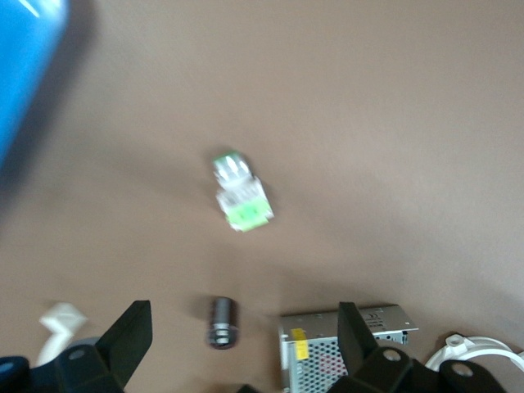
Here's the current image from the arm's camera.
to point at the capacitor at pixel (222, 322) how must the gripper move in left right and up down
Shift it 0.027 metres to the left and 0.054 metres down.

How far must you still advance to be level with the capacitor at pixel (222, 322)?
Close to 0.107 metres.

